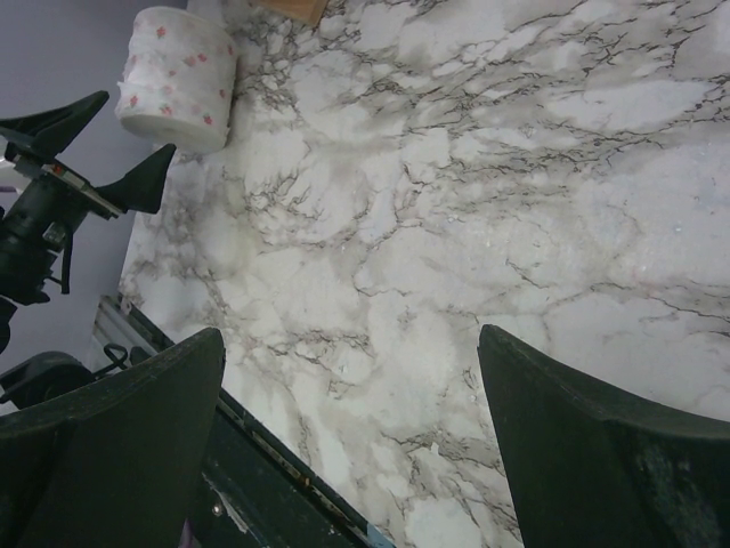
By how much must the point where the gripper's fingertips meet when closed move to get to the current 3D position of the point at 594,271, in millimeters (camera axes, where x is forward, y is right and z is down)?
(81, 123, -22)

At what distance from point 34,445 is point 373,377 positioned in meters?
0.267

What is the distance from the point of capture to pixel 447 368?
0.282 metres

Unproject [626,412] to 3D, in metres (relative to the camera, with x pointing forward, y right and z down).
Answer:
(0.074, 0.043, 0.023)

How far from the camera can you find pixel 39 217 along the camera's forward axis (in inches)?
16.75

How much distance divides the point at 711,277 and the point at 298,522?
12.86 inches

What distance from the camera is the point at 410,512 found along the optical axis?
286 millimetres

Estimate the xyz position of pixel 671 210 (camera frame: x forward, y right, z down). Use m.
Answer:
(0.210, 0.144, -0.031)

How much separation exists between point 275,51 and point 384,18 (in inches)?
6.33

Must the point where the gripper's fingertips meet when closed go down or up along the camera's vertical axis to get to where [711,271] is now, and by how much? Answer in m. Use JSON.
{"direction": "up", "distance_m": 0.022}

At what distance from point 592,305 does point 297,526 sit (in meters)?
0.283

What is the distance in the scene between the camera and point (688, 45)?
0.215 metres

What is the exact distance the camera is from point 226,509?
1.373 ft

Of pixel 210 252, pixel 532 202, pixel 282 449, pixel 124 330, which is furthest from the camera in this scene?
pixel 124 330

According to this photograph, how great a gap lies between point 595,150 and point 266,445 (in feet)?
1.128

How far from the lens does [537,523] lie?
97mm

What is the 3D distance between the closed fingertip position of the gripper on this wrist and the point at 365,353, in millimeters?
185

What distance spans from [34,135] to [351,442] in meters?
0.399

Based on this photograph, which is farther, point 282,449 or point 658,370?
point 282,449

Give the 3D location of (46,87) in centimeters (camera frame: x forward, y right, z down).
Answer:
(62.1, -45.2, -26.5)

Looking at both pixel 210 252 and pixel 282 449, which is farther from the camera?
pixel 210 252

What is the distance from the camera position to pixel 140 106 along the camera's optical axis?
1.465 ft

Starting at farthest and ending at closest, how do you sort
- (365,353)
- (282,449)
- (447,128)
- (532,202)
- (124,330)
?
(124,330)
(282,449)
(365,353)
(447,128)
(532,202)

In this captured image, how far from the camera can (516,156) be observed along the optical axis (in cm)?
26.9

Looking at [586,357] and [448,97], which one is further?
[448,97]

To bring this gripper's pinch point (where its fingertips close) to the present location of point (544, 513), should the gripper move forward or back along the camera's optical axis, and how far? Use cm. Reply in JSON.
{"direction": "back", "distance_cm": 5.6}

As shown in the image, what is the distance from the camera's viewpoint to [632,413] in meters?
0.074
